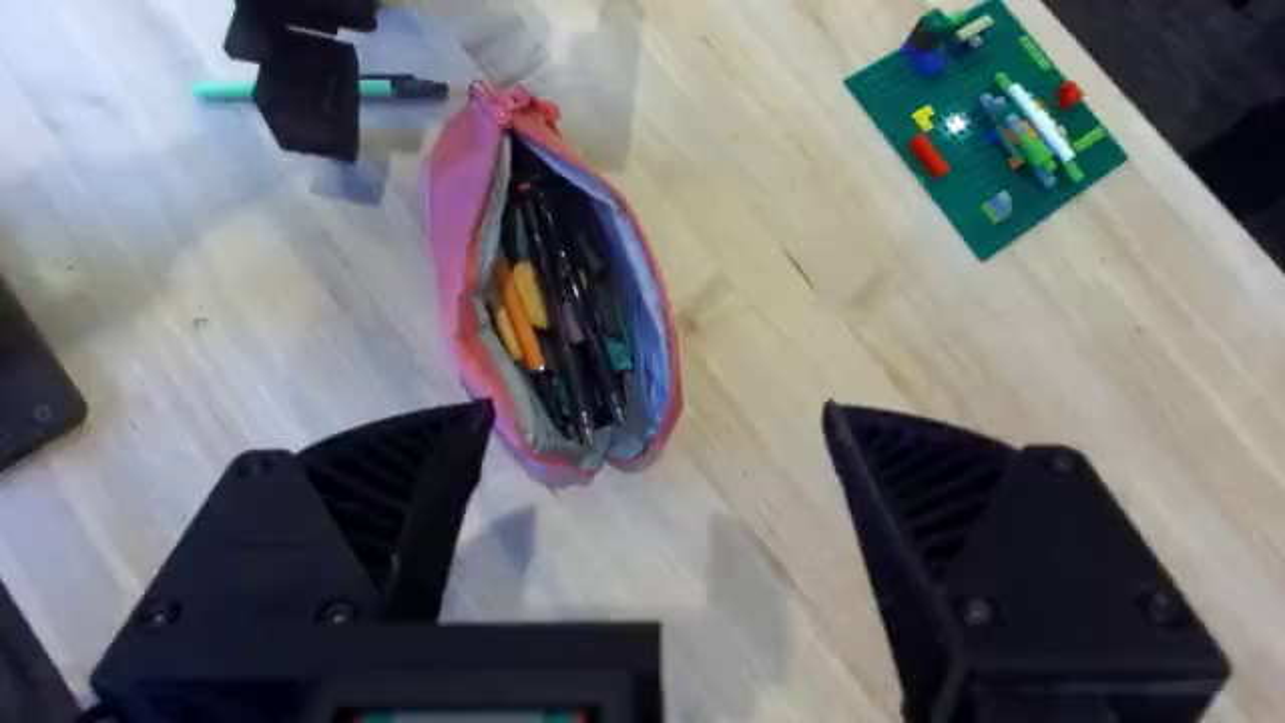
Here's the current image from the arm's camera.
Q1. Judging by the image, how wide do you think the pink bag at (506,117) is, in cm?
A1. 10.5

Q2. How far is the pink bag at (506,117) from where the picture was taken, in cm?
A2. 36.0

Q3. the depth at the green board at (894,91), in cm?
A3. 52.4

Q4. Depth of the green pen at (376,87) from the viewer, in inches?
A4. 17.7

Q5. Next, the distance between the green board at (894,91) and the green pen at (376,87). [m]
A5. 0.350

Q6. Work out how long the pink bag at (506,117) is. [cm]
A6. 20.7

